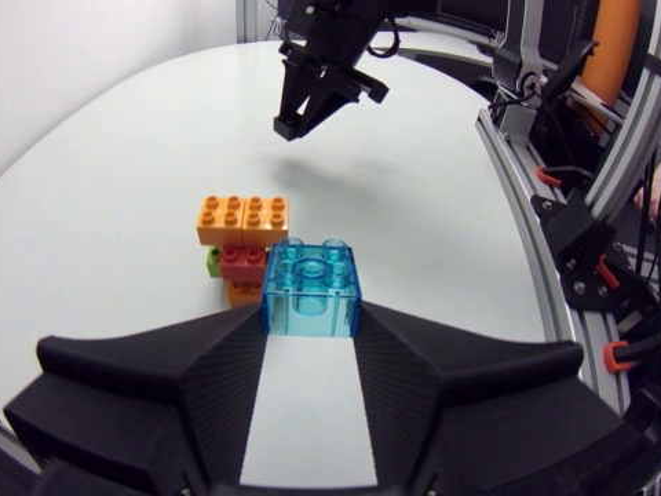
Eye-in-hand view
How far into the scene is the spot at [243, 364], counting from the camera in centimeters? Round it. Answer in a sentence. Its depth is about 8 centimetres.
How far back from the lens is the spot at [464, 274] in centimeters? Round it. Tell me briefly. Roughly 29 centimetres.
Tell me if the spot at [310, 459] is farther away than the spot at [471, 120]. No
